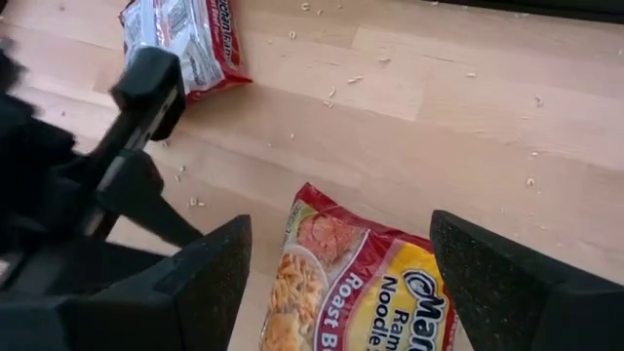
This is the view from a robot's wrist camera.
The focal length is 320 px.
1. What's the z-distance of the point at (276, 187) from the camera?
Roughly 24.7 cm.
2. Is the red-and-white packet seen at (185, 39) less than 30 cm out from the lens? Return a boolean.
True
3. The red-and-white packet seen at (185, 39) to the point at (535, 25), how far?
Roughly 25.9 cm.
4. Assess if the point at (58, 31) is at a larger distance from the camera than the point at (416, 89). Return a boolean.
True
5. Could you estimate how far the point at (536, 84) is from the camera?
Roughly 21.6 cm.
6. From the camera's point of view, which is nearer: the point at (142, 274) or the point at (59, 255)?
The point at (142, 274).
